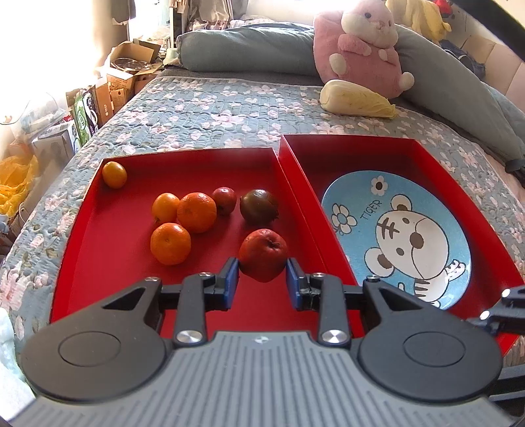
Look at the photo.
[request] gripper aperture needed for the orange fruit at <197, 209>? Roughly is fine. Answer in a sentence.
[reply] I'd estimate 4 cm.
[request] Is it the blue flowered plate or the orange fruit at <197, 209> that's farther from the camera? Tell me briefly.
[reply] Looks like the blue flowered plate.
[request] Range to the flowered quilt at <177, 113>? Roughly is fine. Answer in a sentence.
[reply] I'd estimate 45 cm.
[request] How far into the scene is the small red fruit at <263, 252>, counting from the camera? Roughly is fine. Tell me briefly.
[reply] 14 cm or so.
